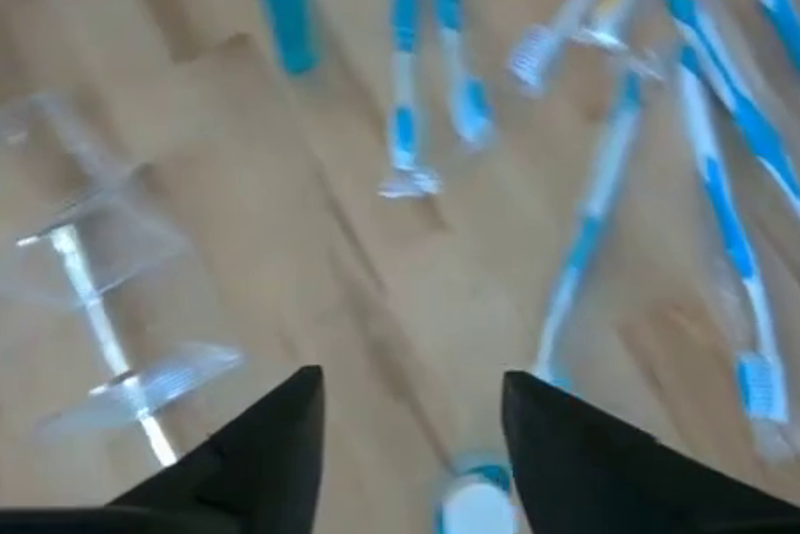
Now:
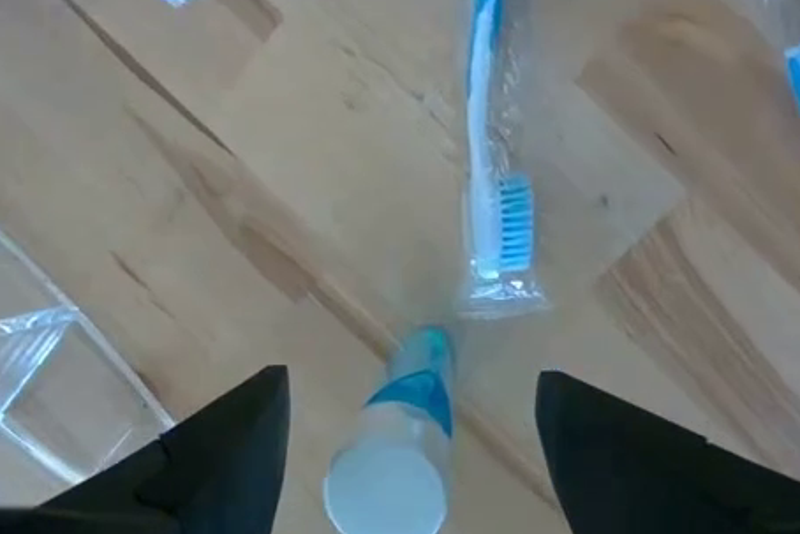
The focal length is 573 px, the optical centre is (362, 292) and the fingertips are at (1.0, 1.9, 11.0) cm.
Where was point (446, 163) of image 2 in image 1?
[523, 356]
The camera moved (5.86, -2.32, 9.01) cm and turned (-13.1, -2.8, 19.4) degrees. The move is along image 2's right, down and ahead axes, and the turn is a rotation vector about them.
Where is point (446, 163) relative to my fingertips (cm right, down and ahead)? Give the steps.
Same point in image 1: (523, 356)
Lens distortion: small
Without the rotation = (523, 356) rotated by (13.1, 2.8, -19.4) degrees = (545, 163)
Parallax in x = 545 − 446 = 99 px
Pixels from centre = 545 − 362 = 183 px
Depth = (focal length × move right − pixels from centre × move ahead) / parallax = (573 × 5.86 − 183 × 9.01) / 99 = (3357.78 − 1648.83) / 99 = 1708.95 / 99 = 17.3 cm
Right of the camera = (x − centre x) × depth / focal length = (446 − 362) × 17.3 / 573 = 2.5 cm
Down from the camera = (y − centre y) × depth / focal length = (163 − 292) × 17.3 / 573 = -3.9 cm
From the fingertips = (right, down, depth) − fingertips = (2.5, -3.9, 17.3) − (1.0, 1.9, 11.0) = (1.5, -5.8, 6.3) cm
Would the fingertips close on that exact spot? no
